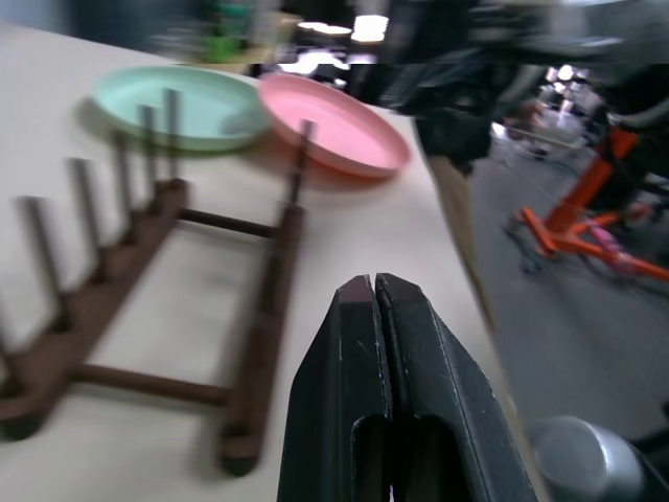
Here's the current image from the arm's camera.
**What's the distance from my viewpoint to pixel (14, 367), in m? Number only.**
0.200

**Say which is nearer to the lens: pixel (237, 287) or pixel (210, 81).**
pixel (237, 287)

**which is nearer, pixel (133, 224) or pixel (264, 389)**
pixel (264, 389)

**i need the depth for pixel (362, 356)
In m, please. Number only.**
0.066

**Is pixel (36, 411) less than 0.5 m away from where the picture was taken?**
yes

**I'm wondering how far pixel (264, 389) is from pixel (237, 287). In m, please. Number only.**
0.087

